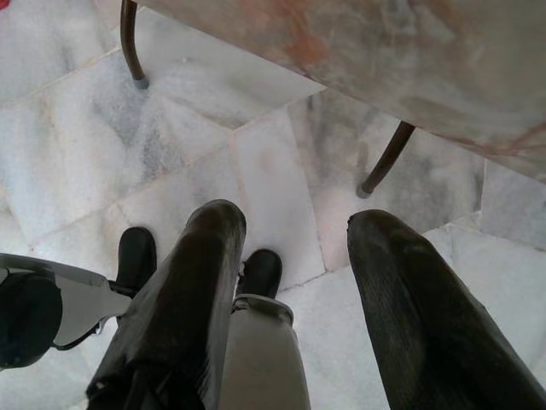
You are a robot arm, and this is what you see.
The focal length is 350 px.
The marble floor at (x=77, y=162) is at a depth of 68.2 cm.
The z-distance from the camera to the spot at (x=34, y=19) is 69.7 cm.
Of the spot at (x=128, y=26) and the spot at (x=172, y=30), the one nearer the lens is the spot at (x=128, y=26).
Relative to the camera, the spot at (x=456, y=65) sits at a depth of 24.1 cm.
The range from the camera to the spot at (x=67, y=251) is 68.3 cm.
The estimated distance from the marble floor at (x=77, y=162) to the spot at (x=128, y=26) is 29.3 cm.
The z-distance from the camera to the spot at (x=156, y=87) is 67.0 cm.
In this image, the depth of the spot at (x=153, y=74) is roughly 67.1 cm.
